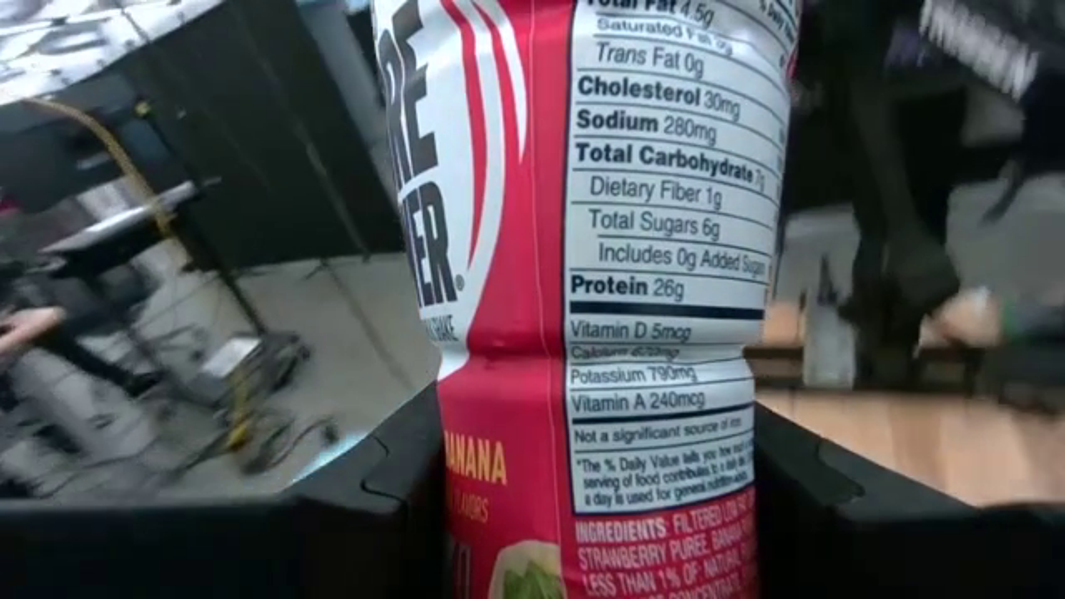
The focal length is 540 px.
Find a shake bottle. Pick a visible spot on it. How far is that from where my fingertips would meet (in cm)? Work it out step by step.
Where the fingertips would meet: at (586, 400), depth ~ 11.0 cm
Shake bottle: at (500, 516), depth ~ 6.5 cm
Ahead = object depth - fingertip depth = 6.5 - 11.0 = -4.5 cm
Right of the fingertips ~ -1.5 cm
Down from the fingertips ~ 0.6 cm
Distance = sqrt(ahead**2 + right**2 + down**2) = sqrt((-4.5)**2 + (-1.5)**2 + 0.6**2) = 4.8 cm
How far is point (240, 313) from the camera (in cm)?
330.7
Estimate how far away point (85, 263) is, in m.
2.237
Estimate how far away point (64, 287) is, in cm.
236.6
